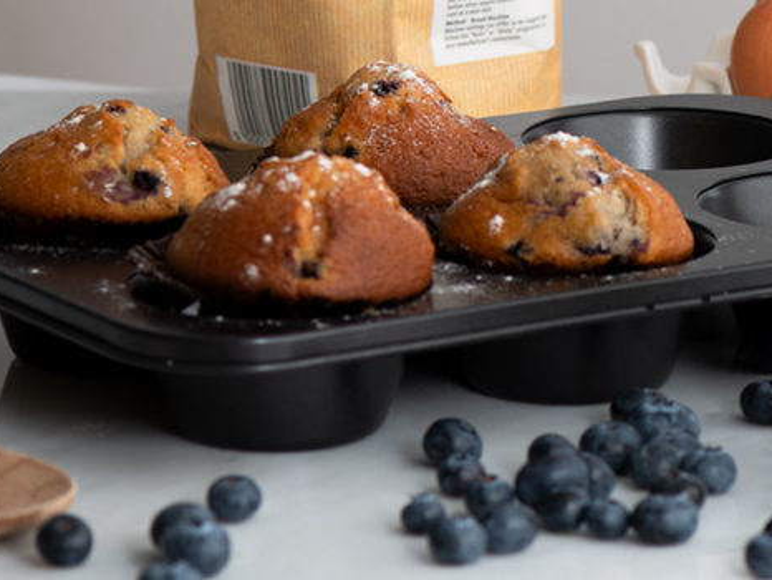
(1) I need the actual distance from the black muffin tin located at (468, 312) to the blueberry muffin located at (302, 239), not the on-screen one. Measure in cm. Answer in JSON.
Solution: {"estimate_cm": 5.0}
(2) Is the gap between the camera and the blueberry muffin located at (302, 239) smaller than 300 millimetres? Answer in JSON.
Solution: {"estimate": false}
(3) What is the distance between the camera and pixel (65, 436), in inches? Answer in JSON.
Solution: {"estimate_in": 32.1}
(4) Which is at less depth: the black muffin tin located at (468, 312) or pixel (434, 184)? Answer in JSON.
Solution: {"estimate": "black muffin tin located at (468, 312)"}
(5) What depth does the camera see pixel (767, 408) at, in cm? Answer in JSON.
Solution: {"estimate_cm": 81.9}
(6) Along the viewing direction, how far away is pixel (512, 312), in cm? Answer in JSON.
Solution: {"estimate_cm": 77.9}
